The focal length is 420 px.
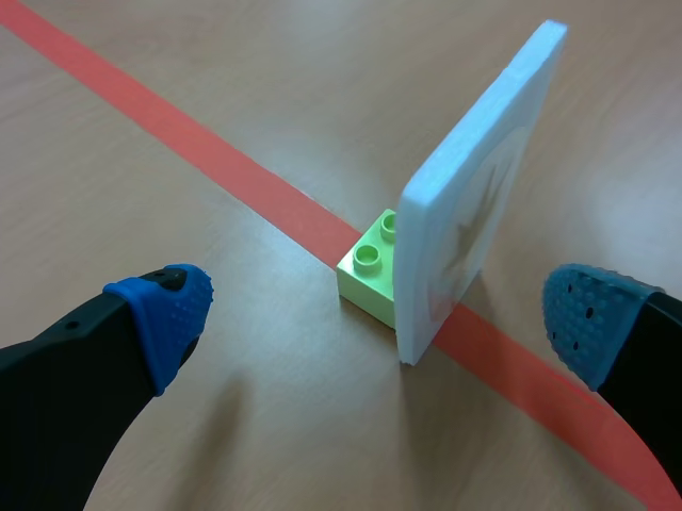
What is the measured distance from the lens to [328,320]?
14.3 centimetres

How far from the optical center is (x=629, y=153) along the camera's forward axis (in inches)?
7.02

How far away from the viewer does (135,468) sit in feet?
0.40

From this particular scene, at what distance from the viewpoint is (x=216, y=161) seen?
17.6cm

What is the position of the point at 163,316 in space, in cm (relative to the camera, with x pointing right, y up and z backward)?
(-4.0, -1.2, -9.1)

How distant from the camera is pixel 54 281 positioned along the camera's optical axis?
149 millimetres

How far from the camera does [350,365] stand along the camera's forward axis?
0.445ft

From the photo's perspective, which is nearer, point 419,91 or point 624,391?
point 624,391

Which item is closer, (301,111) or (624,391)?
(624,391)

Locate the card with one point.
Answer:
[480,192]

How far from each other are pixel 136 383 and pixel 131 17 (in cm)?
21.9

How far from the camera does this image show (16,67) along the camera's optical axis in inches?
8.03

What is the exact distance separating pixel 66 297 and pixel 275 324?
7.5 centimetres

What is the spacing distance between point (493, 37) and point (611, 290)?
180 mm

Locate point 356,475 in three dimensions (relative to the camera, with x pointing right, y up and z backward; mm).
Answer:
(3, -61, -120)

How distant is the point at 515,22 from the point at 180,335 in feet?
0.76

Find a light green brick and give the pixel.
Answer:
(368, 269)

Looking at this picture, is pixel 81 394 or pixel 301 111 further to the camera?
pixel 301 111

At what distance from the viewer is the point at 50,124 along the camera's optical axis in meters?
0.19
